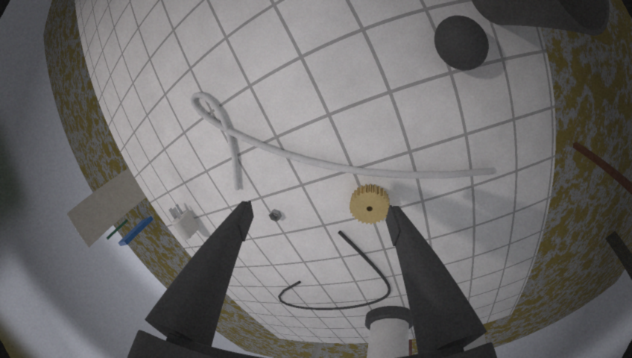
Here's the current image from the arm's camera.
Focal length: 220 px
**As seen in the photo, which lies farther from the camera: the nut at (273, 216) or the gear at (370, 203)? Tell me briefly.**
The nut, I'd say.

**Work out whether the charger at (183, 222) or the ball at (461, 42) is the more distant one. Tell me briefly.**
Looks like the charger.

**pixel (464, 107) or pixel (478, 221) nearer to camera
Answer in a sentence.**
Pixel (464, 107) is nearer the lens.

**I need the actual distance from the charger at (183, 222) to the gear at (370, 203), not the on-screen one. Give it in meters. A rough figure will do. Answer in a sentence.**
It comes to 0.27 metres.

**Figure out the depth difference between pixel (237, 111) and the closer pixel (443, 115)
Give it in meters. A rough figure will do. Tell me briefly.**
About 0.04 metres.

**Tell me by how much pixel (204, 230) is farther from the camera than pixel (501, 200). Give it in meters. A rough figure will do. Answer in a sentence.**
That's about 0.14 metres.

